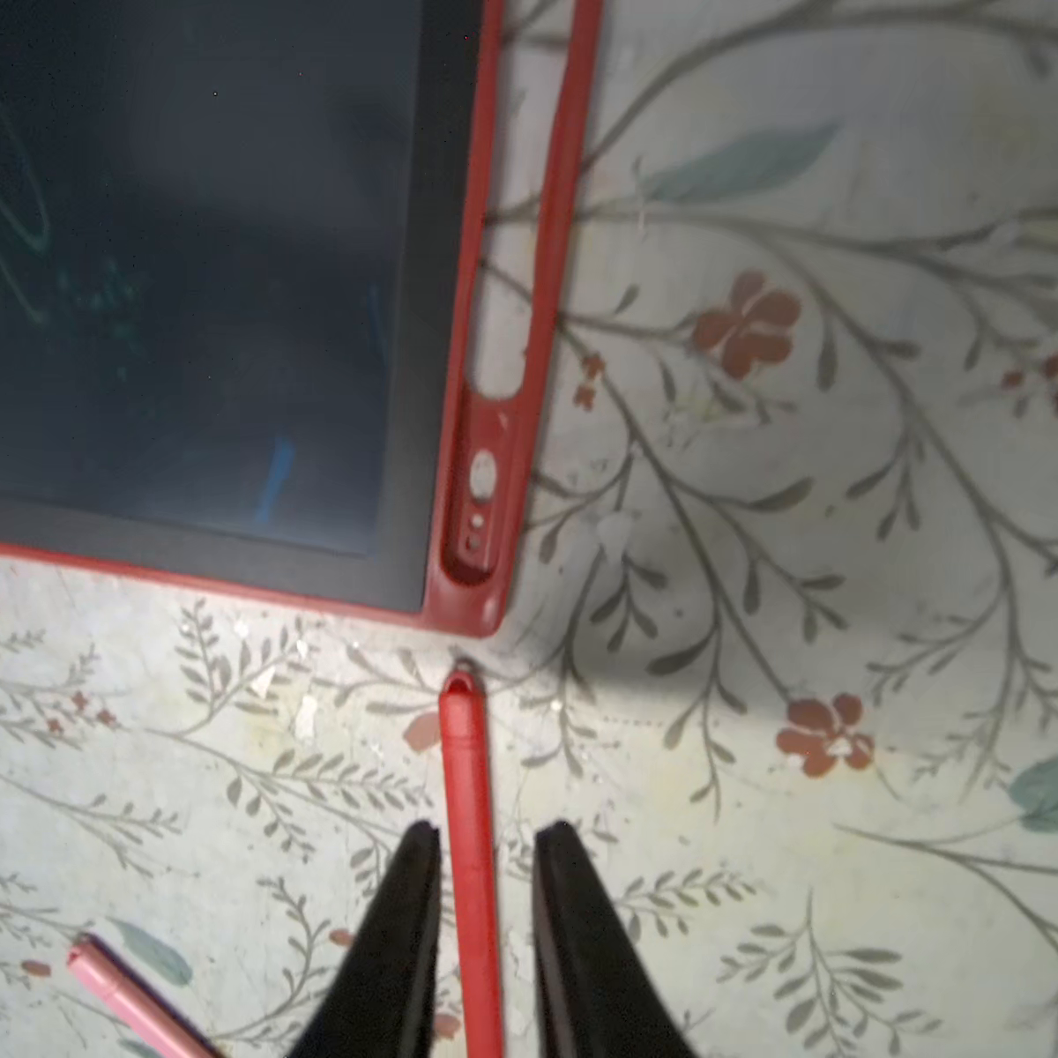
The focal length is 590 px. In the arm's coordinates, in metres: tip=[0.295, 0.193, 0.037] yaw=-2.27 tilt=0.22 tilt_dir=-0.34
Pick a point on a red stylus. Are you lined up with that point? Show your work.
Red stylus: at (467, 824)
Where the gripper would land: (511, 743)
Error right in the picture: about -0.009 m
Error up in the picture: about -0.018 m
Picture right, in the arm's axes = (cos(yaw), sin(yaw)) = (cos(-2.27), sin(-2.27)) = (-0.644, -0.765)
Picture up, in the arm's axes = (-sin(yaw), cos(yaw)) = (0.765, -0.644)
Move = error right * picture right + error up * picture up = -0.009 * (-0.644, -0.765) + (-0.018) * (0.765, -0.644) = (-0.008, 0.018) m
Goal = tip + move = (0.295, 0.193) + (-0.008, 0.018) = (0.287, 0.211) m
Length of the move = sqrt((-0.008)^2 + 0.018^2) = 0.01970 m
Lined up (within 0.02 m)? 0.01970 < 0.02, so yes
